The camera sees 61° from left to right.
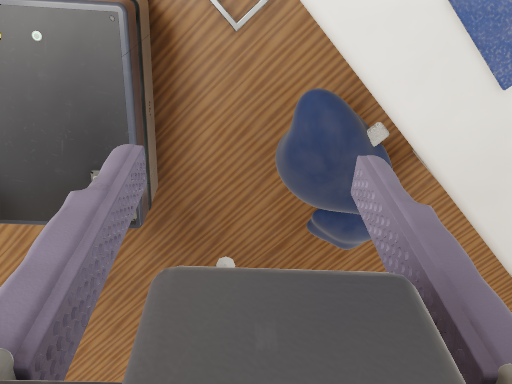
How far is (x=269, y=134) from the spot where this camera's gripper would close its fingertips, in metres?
1.152

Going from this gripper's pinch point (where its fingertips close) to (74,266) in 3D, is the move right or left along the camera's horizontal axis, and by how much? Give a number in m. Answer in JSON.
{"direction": "left", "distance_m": 0.039}

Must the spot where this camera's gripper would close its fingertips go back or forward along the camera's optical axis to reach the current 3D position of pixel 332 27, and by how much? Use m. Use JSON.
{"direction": "forward", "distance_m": 0.297}

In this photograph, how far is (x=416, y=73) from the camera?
0.489 meters

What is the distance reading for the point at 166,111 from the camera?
1265 millimetres

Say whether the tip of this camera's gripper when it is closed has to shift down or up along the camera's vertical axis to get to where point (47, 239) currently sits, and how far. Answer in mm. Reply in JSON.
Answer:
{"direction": "down", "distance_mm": 20}

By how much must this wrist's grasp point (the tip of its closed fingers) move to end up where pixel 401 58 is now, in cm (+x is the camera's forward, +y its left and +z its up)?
(31.3, -16.4, 14.0)

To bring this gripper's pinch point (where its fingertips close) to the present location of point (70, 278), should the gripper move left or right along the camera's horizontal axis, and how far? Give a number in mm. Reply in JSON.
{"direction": "left", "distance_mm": 39}

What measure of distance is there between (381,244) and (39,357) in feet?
0.319

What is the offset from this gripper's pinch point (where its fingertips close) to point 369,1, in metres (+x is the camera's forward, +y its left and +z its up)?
(0.283, -0.121, 0.191)

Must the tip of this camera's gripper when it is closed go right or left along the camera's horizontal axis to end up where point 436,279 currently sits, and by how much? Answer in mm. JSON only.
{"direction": "right", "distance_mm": 45}

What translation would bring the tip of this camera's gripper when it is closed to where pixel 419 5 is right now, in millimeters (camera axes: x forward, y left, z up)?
(287, -175, 188)

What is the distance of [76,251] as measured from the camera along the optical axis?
0.103 meters

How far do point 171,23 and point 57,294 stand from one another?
3.851ft

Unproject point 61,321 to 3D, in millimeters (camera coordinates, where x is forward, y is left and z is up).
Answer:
(88, 40, -27)

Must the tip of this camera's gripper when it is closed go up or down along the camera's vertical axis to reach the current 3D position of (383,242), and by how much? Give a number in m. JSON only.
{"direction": "down", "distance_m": 0.024}

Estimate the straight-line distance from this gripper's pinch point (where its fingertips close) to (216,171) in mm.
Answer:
1203

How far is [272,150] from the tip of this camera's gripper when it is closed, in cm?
117.2

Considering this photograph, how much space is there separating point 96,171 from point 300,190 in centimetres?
53.2

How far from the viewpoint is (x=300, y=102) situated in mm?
1051
